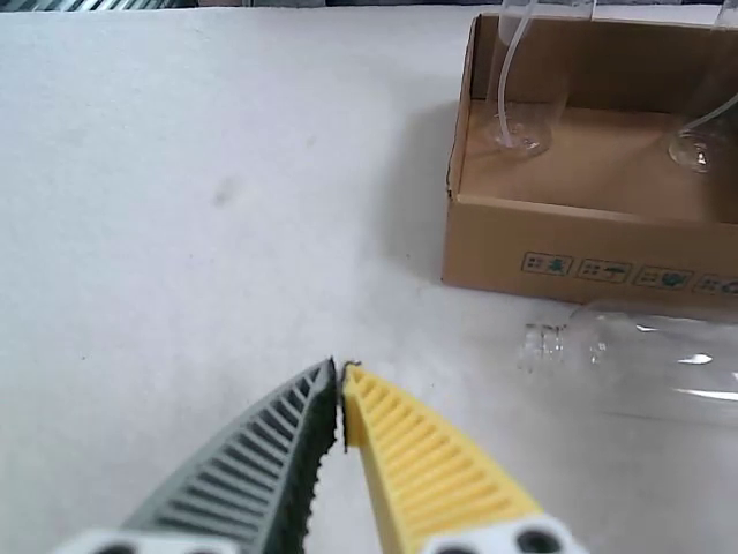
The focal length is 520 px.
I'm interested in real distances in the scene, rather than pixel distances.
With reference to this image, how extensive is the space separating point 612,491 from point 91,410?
0.219 meters

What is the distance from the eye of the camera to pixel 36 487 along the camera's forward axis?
21.4 centimetres

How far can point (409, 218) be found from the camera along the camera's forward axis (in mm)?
291

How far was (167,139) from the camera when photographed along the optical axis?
1.156 ft

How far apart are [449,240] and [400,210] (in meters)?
0.068

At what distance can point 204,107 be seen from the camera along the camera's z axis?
37.1cm

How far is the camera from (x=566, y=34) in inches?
11.52

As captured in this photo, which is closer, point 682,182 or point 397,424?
point 397,424

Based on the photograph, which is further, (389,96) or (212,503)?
(389,96)

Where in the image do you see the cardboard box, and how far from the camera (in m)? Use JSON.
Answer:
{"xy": [554, 247], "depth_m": 0.220}

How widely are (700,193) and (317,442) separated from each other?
270 millimetres

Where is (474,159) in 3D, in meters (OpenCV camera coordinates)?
(0.062, -0.071, 0.314)

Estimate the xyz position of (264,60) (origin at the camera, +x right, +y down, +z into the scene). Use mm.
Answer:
(-82, -167, 402)

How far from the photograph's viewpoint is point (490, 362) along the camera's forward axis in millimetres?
232

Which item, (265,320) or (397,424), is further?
(265,320)

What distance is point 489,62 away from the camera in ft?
1.045

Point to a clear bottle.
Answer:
[629,364]

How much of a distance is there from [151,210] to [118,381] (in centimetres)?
11.3

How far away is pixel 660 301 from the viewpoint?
0.233m
